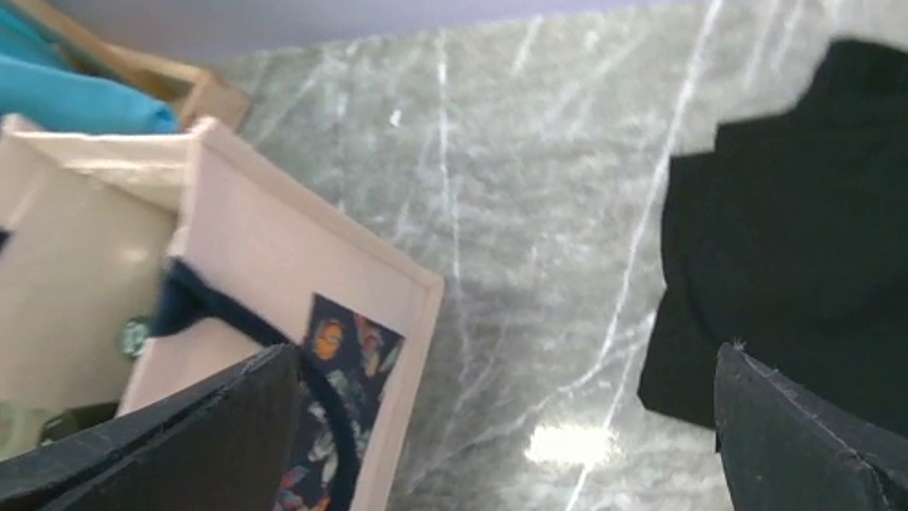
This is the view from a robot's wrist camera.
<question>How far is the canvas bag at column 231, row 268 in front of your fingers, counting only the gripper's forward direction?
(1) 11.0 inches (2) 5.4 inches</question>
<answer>(2) 5.4 inches</answer>
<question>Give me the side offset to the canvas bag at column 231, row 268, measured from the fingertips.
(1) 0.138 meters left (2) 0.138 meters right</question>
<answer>(1) 0.138 meters left</answer>
